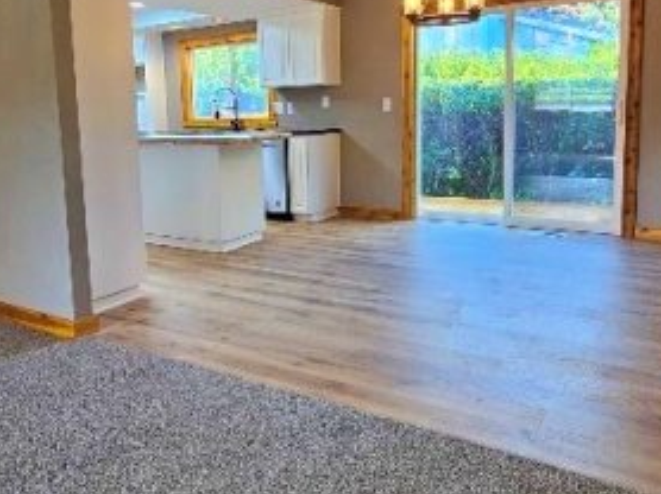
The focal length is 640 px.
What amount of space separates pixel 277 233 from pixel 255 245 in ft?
1.80

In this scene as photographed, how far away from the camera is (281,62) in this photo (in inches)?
261

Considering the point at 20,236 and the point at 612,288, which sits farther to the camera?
the point at 612,288

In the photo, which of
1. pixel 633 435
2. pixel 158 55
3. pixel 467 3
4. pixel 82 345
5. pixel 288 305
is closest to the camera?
pixel 633 435

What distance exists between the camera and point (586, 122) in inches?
230

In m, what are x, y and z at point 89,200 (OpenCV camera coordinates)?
(-1.40, -0.27, 3.47)

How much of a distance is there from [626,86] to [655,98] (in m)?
0.23

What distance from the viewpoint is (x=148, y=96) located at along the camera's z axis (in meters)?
8.10

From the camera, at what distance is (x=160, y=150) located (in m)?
5.23

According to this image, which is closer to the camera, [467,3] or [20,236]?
[20,236]

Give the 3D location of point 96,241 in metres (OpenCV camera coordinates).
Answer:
(-1.39, -0.04, 3.58)

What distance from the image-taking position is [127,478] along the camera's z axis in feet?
6.64

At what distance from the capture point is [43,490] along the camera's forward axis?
1942 mm

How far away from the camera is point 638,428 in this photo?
2469 millimetres

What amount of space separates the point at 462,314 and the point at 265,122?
4527 mm

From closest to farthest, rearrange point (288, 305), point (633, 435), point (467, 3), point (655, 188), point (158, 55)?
1. point (633, 435)
2. point (288, 305)
3. point (467, 3)
4. point (655, 188)
5. point (158, 55)

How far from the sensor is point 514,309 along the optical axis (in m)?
3.78

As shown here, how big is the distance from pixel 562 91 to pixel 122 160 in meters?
4.01

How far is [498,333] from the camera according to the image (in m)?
3.40

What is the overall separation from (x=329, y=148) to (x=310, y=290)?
2.96 m

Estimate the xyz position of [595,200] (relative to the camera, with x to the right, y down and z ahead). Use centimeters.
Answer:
(228, -45, 602)

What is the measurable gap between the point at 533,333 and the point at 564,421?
0.93 meters
